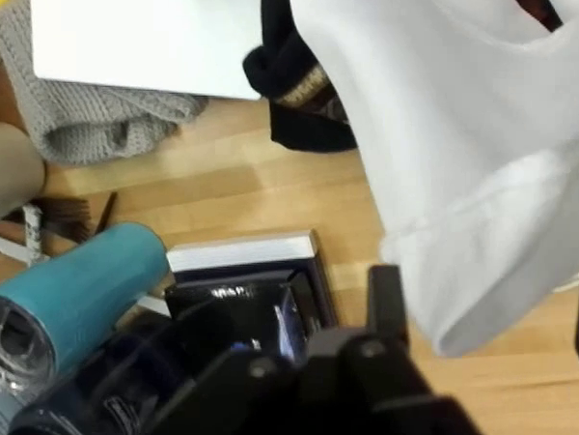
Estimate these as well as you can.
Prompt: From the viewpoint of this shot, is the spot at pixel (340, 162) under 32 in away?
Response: yes

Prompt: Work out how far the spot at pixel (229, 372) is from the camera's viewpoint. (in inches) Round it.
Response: 4 in

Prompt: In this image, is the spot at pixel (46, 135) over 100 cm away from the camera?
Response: no

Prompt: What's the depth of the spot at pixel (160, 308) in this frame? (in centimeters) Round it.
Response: 69 cm

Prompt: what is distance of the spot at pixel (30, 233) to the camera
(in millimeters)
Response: 713 mm

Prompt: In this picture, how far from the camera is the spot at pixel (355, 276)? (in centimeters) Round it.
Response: 62 cm

